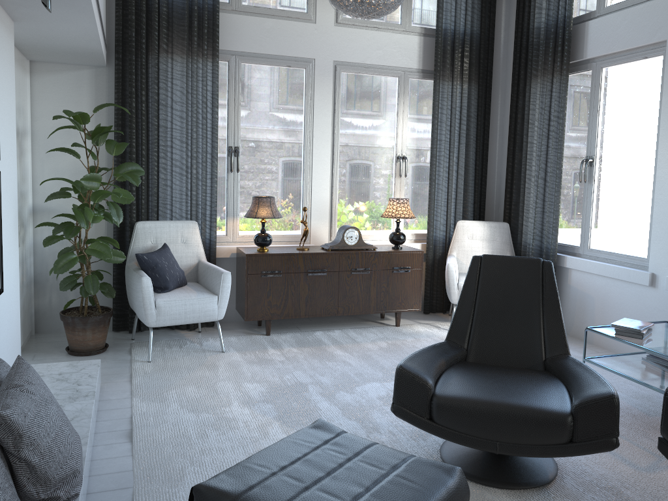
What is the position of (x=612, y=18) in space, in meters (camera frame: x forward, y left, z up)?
(4.04, -1.94, 1.46)

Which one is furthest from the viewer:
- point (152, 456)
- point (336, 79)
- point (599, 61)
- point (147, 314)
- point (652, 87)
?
point (336, 79)

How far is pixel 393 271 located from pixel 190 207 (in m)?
1.59

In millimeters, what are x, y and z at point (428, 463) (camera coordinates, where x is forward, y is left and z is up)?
(1656, -272, -676)

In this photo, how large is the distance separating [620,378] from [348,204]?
2353 millimetres

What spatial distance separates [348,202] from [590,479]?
2.93 meters

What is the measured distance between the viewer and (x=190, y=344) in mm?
3932

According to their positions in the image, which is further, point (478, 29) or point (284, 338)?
point (478, 29)

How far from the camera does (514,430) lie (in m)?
2.11

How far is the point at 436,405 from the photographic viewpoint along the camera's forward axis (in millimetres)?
2198

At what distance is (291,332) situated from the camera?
430 cm

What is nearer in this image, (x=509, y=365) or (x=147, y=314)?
(x=509, y=365)

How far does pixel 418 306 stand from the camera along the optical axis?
454 centimetres

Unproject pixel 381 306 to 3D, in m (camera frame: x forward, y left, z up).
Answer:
(4.43, -0.36, -0.61)

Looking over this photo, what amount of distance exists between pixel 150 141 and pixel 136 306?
1.23 metres

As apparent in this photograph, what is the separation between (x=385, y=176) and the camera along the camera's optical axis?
16.1 ft

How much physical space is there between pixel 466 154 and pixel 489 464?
10.3 feet

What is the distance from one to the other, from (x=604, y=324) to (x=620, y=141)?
1.30m

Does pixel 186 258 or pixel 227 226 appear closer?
pixel 186 258

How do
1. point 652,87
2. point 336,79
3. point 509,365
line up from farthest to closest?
point 336,79 → point 652,87 → point 509,365

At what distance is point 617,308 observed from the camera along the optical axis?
158 inches

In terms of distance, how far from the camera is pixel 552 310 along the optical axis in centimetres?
262

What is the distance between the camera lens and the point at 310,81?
15.0 feet
